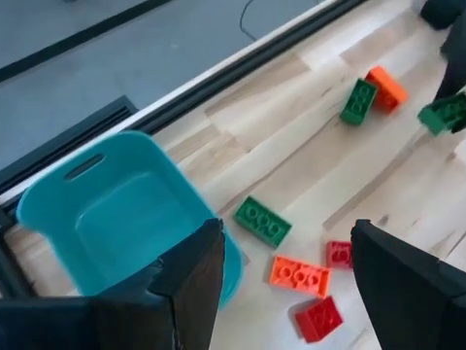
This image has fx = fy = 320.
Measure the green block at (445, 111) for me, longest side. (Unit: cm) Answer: 5
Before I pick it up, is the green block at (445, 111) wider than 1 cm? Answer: Yep
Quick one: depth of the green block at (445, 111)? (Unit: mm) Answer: 342
